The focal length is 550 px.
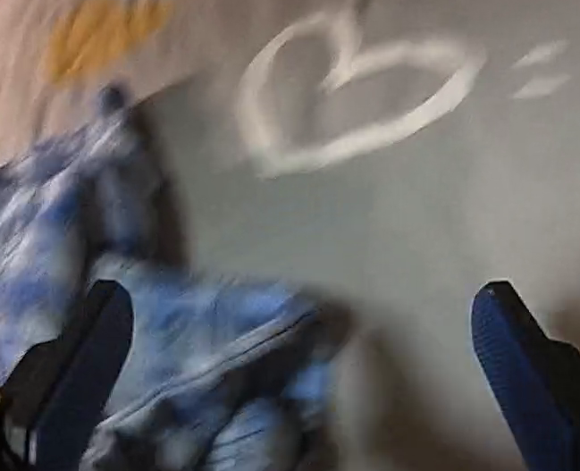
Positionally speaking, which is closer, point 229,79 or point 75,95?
point 229,79

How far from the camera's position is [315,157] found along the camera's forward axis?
27.2 centimetres

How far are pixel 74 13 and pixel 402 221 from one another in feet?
1.27

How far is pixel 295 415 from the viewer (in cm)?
19.9

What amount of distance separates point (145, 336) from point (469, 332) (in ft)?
0.40

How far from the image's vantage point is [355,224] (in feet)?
0.80

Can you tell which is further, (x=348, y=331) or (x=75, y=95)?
(x=75, y=95)

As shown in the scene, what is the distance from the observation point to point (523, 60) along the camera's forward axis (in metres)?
0.24

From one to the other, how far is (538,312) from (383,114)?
127mm

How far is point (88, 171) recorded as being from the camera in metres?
0.26

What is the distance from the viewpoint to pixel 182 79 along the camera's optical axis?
1.129 ft

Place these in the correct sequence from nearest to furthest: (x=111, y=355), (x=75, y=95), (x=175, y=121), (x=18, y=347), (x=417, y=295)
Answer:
(x=111, y=355) → (x=18, y=347) → (x=417, y=295) → (x=175, y=121) → (x=75, y=95)

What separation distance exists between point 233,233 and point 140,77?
0.17 m

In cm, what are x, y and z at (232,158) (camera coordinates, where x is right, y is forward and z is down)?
(-3.1, 29.3, -4.1)

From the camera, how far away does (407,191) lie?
24.2cm

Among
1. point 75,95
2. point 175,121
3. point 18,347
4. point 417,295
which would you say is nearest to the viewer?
point 18,347

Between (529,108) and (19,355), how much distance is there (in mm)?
241

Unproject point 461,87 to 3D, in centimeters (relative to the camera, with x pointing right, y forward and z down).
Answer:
(8.5, 25.4, -7.1)

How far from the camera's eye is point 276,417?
19.2 cm

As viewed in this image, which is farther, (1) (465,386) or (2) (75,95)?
(2) (75,95)

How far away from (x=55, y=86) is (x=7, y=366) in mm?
294

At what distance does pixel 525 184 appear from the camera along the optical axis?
21.8 centimetres

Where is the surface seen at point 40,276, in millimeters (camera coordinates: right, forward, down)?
(-101, 208, 20)
